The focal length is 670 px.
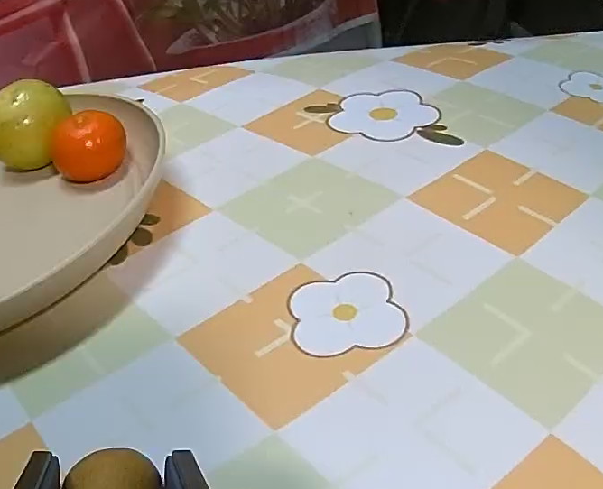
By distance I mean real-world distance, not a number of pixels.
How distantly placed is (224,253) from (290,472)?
0.343 feet

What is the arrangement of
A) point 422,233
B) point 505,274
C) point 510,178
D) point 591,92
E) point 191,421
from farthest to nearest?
point 591,92 > point 510,178 > point 422,233 > point 505,274 > point 191,421

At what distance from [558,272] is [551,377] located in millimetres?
49

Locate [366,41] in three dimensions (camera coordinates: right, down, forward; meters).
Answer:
(0.145, -0.402, 1.305)

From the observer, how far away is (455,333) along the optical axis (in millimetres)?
213

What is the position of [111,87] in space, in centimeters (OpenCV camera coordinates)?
(-12.2, -10.7, 42.8)

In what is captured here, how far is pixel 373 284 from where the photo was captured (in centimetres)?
23.6

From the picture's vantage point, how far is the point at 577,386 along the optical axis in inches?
7.43

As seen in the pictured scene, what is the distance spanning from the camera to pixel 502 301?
22.1 centimetres

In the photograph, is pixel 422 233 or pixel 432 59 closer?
pixel 422 233

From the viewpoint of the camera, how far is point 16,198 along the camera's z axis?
0.311 m

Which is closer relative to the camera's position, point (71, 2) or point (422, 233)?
point (422, 233)

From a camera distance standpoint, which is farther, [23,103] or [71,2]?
[71,2]

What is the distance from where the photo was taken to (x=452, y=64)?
38.0cm

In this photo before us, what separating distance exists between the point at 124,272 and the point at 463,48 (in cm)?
26.4

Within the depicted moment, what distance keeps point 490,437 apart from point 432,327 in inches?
1.82

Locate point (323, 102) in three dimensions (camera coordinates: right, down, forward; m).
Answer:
(0.014, -0.075, 0.356)

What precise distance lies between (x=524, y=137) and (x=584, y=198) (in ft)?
0.174

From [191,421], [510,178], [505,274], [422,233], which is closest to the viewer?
[191,421]

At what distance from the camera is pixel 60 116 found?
32.1 cm

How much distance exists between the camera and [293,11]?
1165 mm

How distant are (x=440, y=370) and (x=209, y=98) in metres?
0.236

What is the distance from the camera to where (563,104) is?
328 mm
